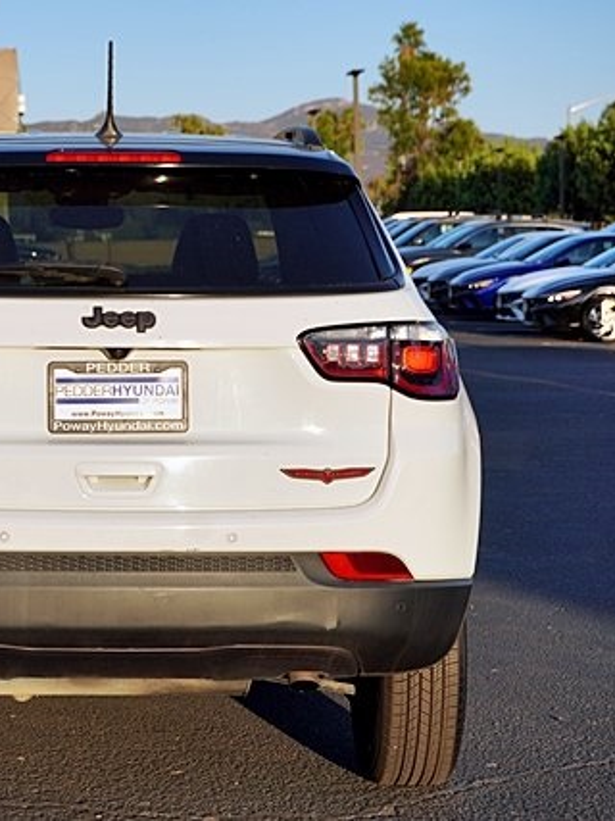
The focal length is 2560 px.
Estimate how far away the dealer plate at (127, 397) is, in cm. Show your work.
Endpoints: (48, 397), (187, 397)
Actual size ≈ 30.7 cm
Size in the image = 187 - 48 = 139 px
Depth = focal length · actual size / size in the image = 2560 · 30.7 / 139 = 565.4 cm
